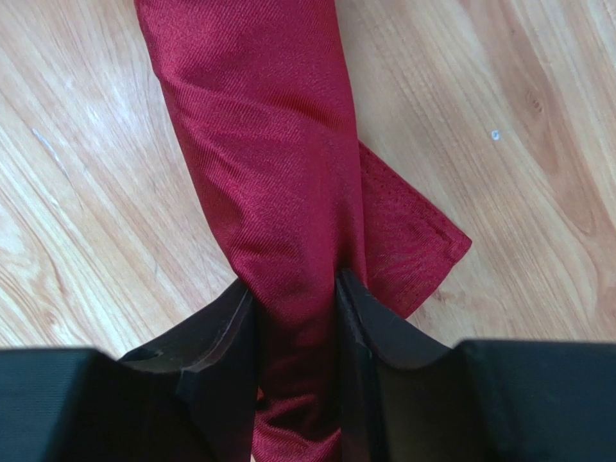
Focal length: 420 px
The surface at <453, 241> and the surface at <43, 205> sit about 14.9 cm from each other.
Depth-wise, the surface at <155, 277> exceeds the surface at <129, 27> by 2.4 cm.
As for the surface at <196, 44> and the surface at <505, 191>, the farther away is the surface at <505, 191>.
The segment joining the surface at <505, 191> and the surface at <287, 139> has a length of 8.3 cm.
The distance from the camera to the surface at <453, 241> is 15.0 cm.
